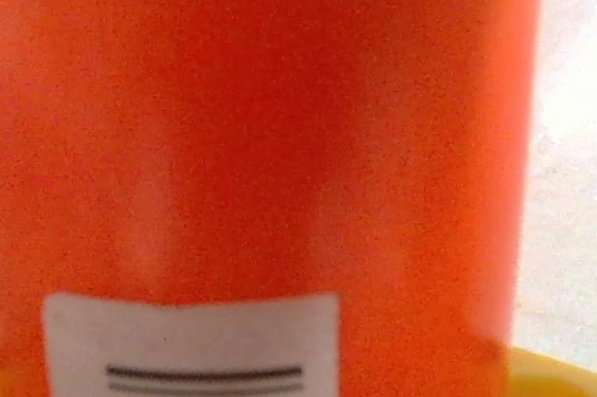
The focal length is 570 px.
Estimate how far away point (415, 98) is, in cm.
4.6
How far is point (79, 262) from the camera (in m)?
0.047
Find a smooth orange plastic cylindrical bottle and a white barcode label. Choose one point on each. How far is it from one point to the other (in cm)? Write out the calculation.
Smooth orange plastic cylindrical bottle: pixel (228, 128), depth: about 4.3 cm
White barcode label: pixel (192, 387), depth: about 4.8 cm
Difference in the image plane: about 2.2 cm
Depth difference = 4.8 - 4.3 = 0.5 cm
Straight-line distance = sqrt(difference in the image plane^2 + depth difference^2) = sqrt(2.2^2 + 0.5^2) = 2.3 cm
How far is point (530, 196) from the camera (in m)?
0.123
